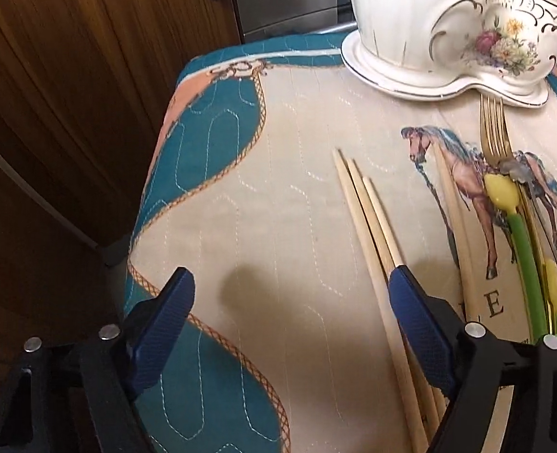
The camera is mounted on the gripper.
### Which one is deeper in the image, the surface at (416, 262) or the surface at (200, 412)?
The surface at (416, 262).

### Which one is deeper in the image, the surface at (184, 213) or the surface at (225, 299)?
The surface at (184, 213).

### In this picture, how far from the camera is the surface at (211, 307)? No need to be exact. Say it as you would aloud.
Thirteen centimetres.

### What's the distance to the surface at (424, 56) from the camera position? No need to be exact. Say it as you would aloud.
Fourteen centimetres.

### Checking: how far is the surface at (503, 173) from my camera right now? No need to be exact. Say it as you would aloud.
Fourteen centimetres.

